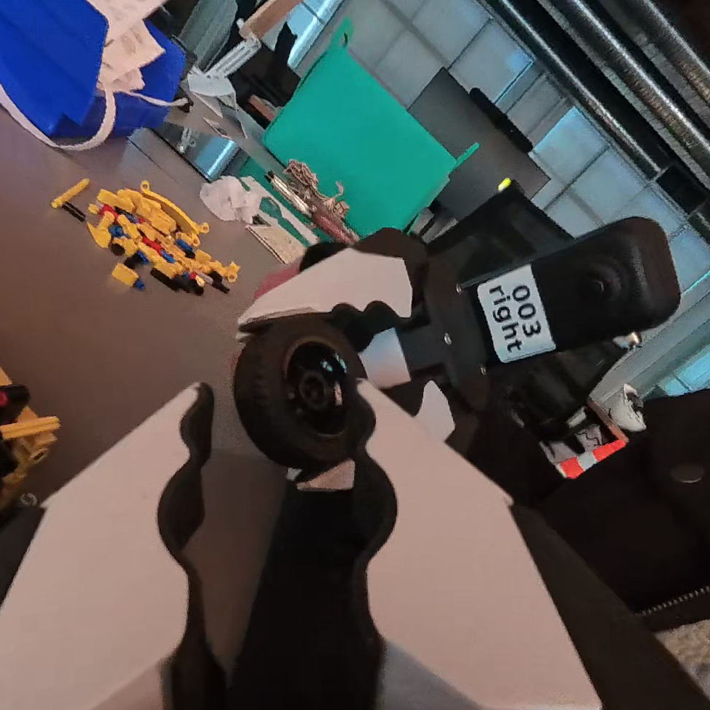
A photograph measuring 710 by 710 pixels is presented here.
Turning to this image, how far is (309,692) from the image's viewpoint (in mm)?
195

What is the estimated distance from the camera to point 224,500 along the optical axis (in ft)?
0.924

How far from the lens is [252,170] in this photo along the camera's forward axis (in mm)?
1107

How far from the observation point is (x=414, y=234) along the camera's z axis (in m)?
4.844

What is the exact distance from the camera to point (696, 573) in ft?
0.963
